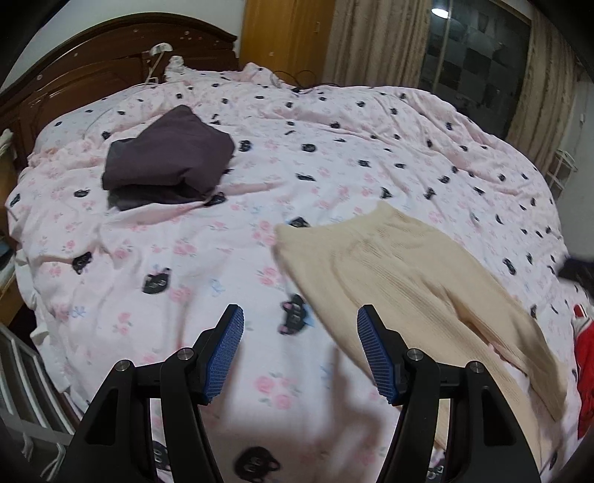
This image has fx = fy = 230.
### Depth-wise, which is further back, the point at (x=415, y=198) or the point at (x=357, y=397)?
the point at (x=415, y=198)

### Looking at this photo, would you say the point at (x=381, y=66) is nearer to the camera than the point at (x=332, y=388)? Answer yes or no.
No

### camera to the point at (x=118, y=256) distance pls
Looks like 6.8 inches.

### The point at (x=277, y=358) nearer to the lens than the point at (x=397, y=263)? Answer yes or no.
Yes

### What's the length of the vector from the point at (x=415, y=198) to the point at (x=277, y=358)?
Somewhere around 13.8 inches.

